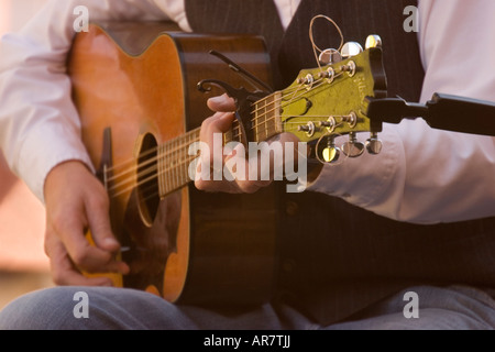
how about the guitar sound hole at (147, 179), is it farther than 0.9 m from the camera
Yes.

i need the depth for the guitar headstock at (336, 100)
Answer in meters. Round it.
Its depth is about 1.08 m.

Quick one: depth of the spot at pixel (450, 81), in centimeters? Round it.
Its depth is about 128 cm.

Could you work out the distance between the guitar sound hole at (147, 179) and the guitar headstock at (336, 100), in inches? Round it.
About 18 in.

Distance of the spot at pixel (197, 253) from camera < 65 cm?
No.

